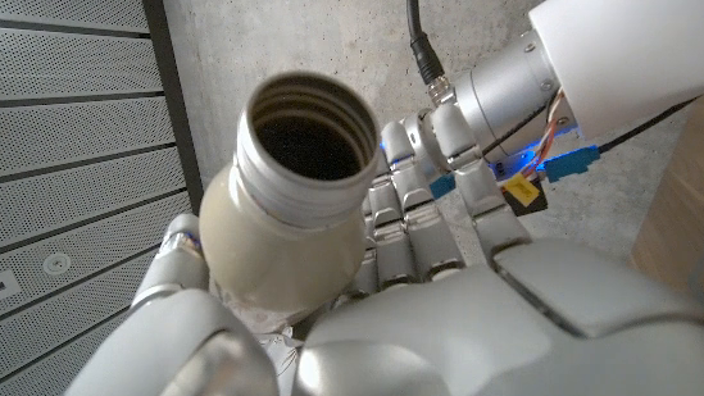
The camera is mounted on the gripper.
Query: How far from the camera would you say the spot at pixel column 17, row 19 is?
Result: 81.2 centimetres
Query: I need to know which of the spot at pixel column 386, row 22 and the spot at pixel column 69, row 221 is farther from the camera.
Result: the spot at pixel column 69, row 221
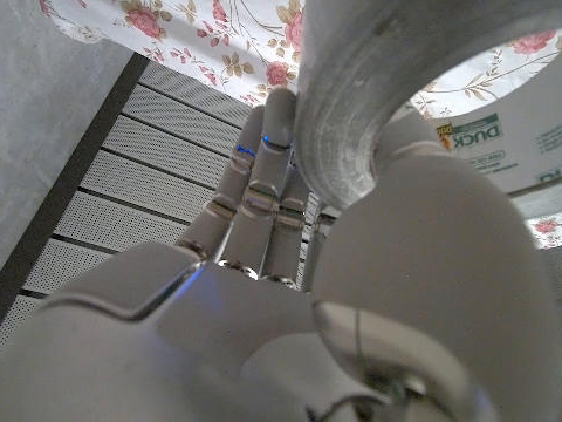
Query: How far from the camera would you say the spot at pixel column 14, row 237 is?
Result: 97.0 centimetres
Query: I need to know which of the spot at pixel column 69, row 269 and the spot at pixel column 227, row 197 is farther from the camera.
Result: the spot at pixel column 69, row 269
